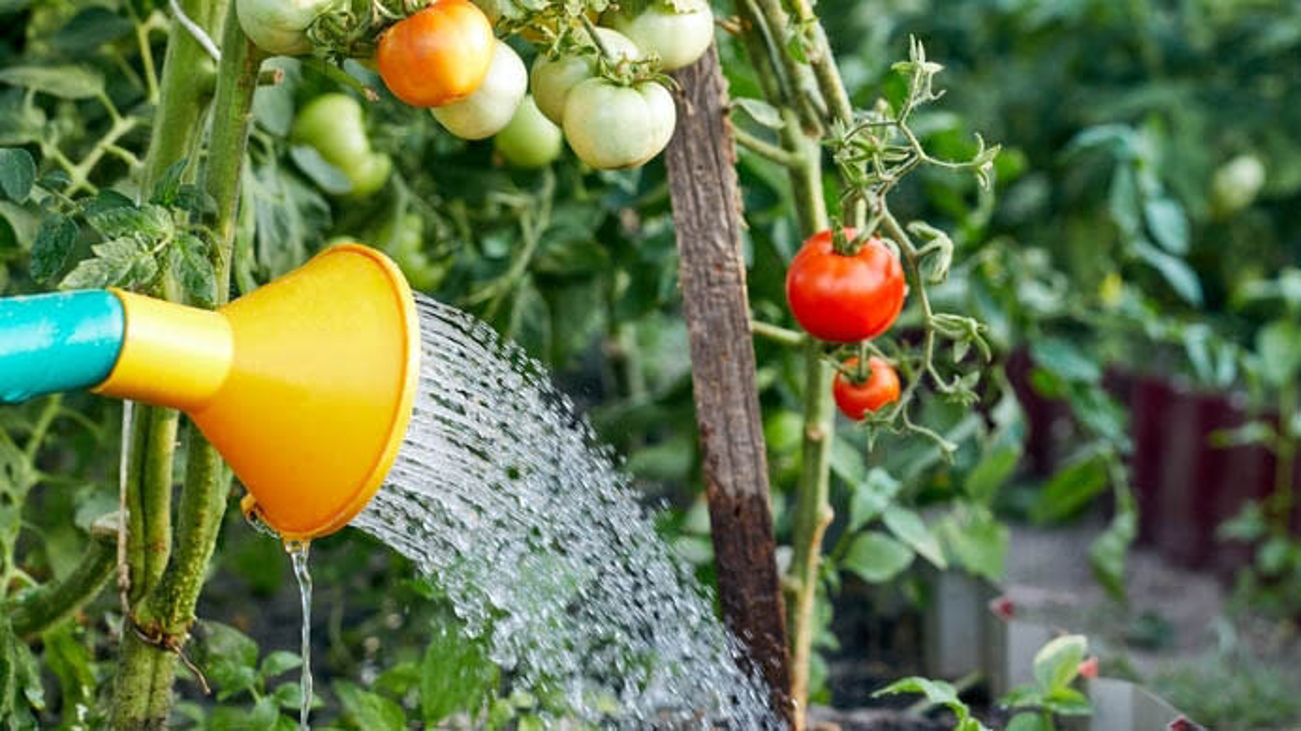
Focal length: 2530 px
Can you estimate how wide the ripe red tomato seen at (845, 288) actually is (millimeters)?
59 mm
For a 100 mm opening, is the green tomato seen at (619, 123) narrow enough? Answer yes or no.
yes
Estimate the true distance between the yellow nozzle seen at (288, 384) and the ripe red tomato seen at (845, 288). Give it in millimeters.
287 mm
Quick check: the yellow nozzle wider than 70 mm? Answer yes or no.
yes
